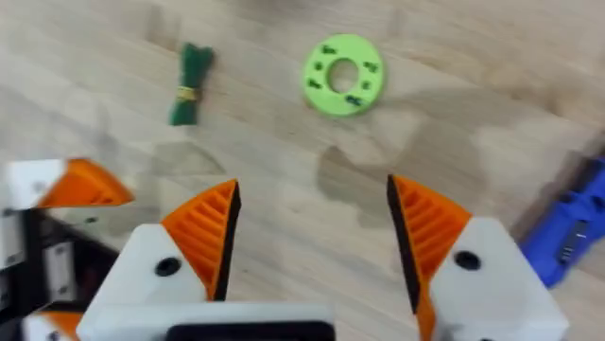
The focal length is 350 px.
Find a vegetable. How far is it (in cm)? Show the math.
Pixel: (190, 84)
Endpoints: (183, 125), (199, 46)
Apparent size = √((199 - 183)² + (125 - 46)²) = 81 px
Physical size ≈ 9.7 cm
Distance = focal length · physical size / apparent size = 350 · 9.7 / 81 = 41.9 cm
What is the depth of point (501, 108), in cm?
36.6
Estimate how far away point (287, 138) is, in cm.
41.9
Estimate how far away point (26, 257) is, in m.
0.300
